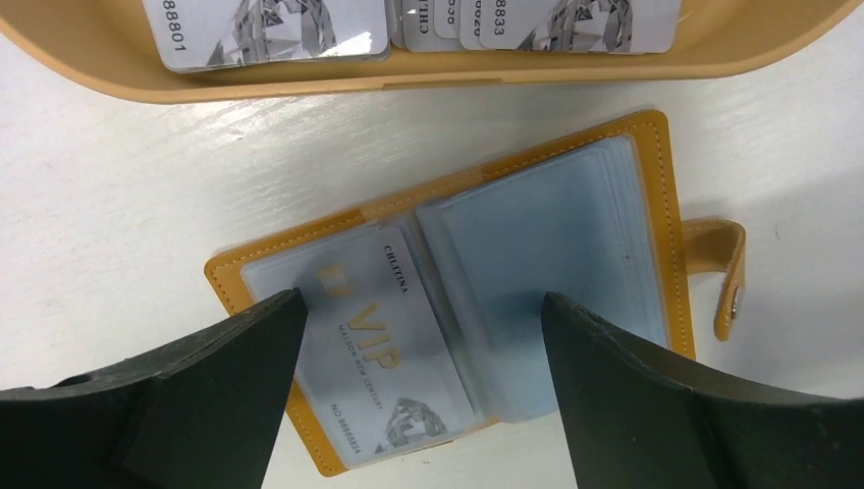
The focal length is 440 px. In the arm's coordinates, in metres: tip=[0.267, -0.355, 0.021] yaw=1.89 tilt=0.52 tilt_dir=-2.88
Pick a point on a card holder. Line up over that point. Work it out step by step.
Card holder: at (448, 221)
Going straight down, the gripper lands at: (424, 296)
Error right in the image ≈ 0.009 m
Error up in the image ≈ 0.027 m
Image right, in the arm's axes = (cos(yaw), sin(yaw)) = (cos(1.89), sin(1.89)) = (-0.314, 0.949)
Image up, in the arm's axes = (-sin(yaw), cos(yaw)) = (-0.949, -0.314)
Move = error right × image right + error up × image up = 0.009 × (-0.314, 0.949) + 0.027 × (-0.949, -0.314) = (-0.028, 0.000) m
Goal = tip + move = (0.267, -0.355) + (-0.028, 0.000) = (0.239, -0.355) m
Distance to move = √((-0.028)² + 0.000²) = 0.028 m
Lined up already (within 0.02 m)? 0.028 ≥ 0.02, so no
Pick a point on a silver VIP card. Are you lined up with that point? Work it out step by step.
Silver VIP card: at (214, 35)
Going straight down, the gripper lands at: (424, 296)
Error right in the image ≈ -0.048 m
Error up in the image ≈ 0.079 m
Image right, in the arm's axes = (cos(yaw), sin(yaw)) = (cos(1.89), sin(1.89)) = (-0.314, 0.949)
Image up, in the arm's axes = (-sin(yaw), cos(yaw)) = (-0.949, -0.314)
Move = error right × image right + error up × image up = -0.048 × (-0.314, 0.949) + 0.079 × (-0.949, -0.314) = (-0.060, -0.070) m
Goal = tip + move = (0.267, -0.355) + (-0.060, -0.070) = (0.207, -0.425) m
Distance to move = √((-0.060)² + (-0.070)²) = 0.092 m
Lined up (within 0.02 m)? 0.092 ≥ 0.02, so no
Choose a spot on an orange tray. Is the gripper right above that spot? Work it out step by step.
Orange tray: at (88, 36)
Going straight down, the gripper lands at: (424, 296)
Error right in the image ≈ -0.076 m
Error up in the image ≈ 0.079 m
Image right, in the arm's axes = (cos(yaw), sin(yaw)) = (cos(1.89), sin(1.89)) = (-0.314, 0.949)
Image up, in the arm's axes = (-sin(yaw), cos(yaw)) = (-0.949, -0.314)
Move = error right × image right + error up × image up = -0.076 × (-0.314, 0.949) + 0.079 × (-0.949, -0.314) = (-0.051, -0.097) m
Goal = tip + move = (0.267, -0.355) + (-0.051, -0.097) = (0.216, -0.452) m
Distance to move = √((-0.051)² + (-0.097)²) = 0.110 m
Lined up (within 0.02 m)? 0.110 ≥ 0.02, so no
